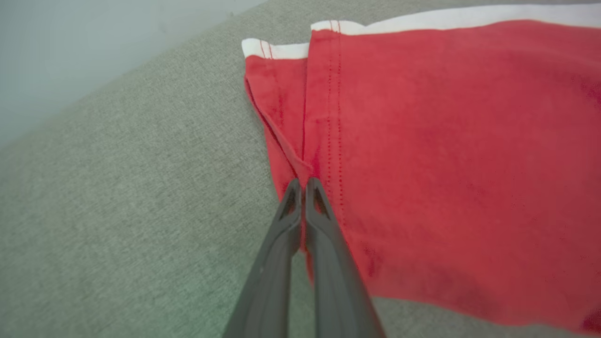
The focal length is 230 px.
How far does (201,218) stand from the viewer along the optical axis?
0.389ft

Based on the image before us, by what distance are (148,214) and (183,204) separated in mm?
19

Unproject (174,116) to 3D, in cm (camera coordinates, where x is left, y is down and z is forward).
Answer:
(8.2, -4.1, 14.8)

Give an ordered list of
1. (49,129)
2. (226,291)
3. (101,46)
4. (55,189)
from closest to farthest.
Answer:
(226,291) → (55,189) → (49,129) → (101,46)

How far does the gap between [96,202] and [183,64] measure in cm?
11.4

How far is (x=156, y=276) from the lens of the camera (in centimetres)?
10.8

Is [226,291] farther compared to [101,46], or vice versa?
[101,46]

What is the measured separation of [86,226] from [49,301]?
3.8 cm

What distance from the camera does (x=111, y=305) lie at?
4.05 inches

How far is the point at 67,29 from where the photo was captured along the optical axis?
0.23 meters

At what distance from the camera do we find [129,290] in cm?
10.5

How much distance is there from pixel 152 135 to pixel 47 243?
79 millimetres

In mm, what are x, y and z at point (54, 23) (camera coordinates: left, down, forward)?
(255, -162, 219)

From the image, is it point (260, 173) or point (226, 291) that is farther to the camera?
point (260, 173)

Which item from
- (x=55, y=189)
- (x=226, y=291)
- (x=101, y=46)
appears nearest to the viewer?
(x=226, y=291)

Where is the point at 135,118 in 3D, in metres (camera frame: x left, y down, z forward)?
(0.108, -0.040, 0.149)

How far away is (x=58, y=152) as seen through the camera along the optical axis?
13.9cm

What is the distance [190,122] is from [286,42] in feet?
0.31

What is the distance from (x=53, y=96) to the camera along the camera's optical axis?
0.865 feet

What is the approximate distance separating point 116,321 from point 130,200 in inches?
2.32

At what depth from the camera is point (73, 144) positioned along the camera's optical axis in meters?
0.14

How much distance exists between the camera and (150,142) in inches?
5.48

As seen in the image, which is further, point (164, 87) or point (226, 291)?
point (164, 87)
